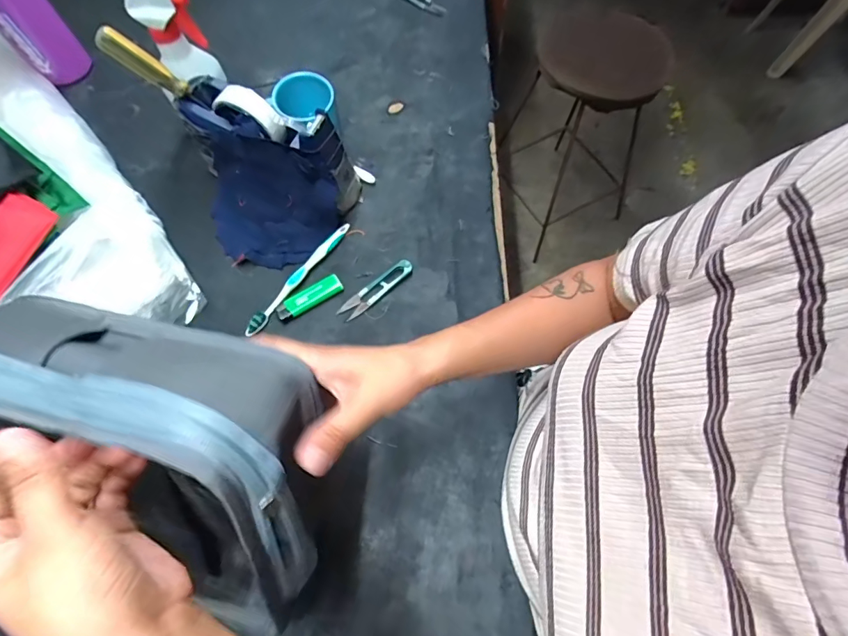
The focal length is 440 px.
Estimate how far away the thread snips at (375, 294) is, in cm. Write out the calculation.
Edges: (339, 314), (409, 261)
Actual size parallel to the image plane ≈ 10.4 cm
Size in the image = √((409 − 339)² + (314 − 261)²) = 88 px
Distance = focal length × actual size ÷ size in the image = 440 × 10.4 ÷ 88 = 52.0 cm
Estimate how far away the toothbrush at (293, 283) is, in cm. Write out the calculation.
Edges: (349, 223), (245, 336)
Actual size parallel to the image plane ≈ 18.3 cm
Size in the image = √((349 − 245)² + (336 − 223)²) = 154 px
Distance = focal length × actual size ÷ size in the image = 440 × 18.3 ÷ 154 = 52.3 cm
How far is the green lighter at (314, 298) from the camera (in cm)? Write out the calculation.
Edges: (277, 316), (340, 280)
Actual size parallel to the image plane ≈ 8.4 cm
Size in the image = √((340 − 277)² + (316 − 280)²) = 73 px
Distance = focal length × actual size ÷ size in the image = 440 × 8.4 ÷ 73 = 50.6 cm
